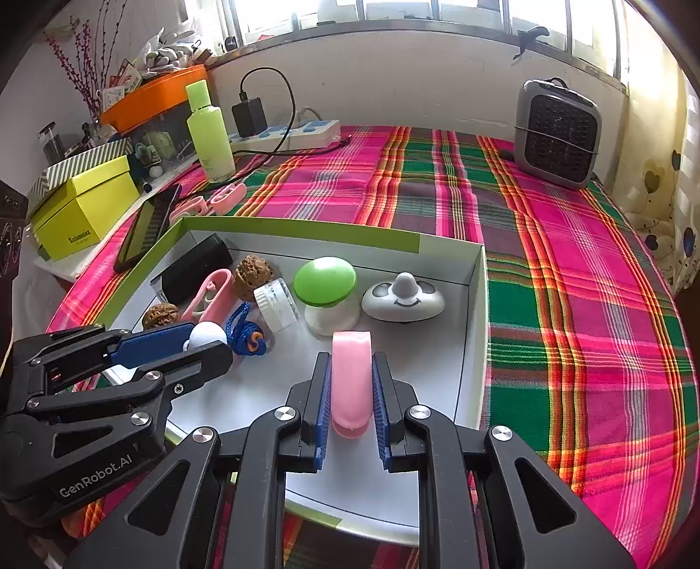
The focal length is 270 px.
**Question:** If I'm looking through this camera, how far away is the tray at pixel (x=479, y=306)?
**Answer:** Roughly 0.12 m.

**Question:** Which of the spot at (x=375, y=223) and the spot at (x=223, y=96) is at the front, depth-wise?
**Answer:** It's the spot at (x=375, y=223).

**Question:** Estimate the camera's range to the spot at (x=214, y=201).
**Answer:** About 0.26 m from the camera.

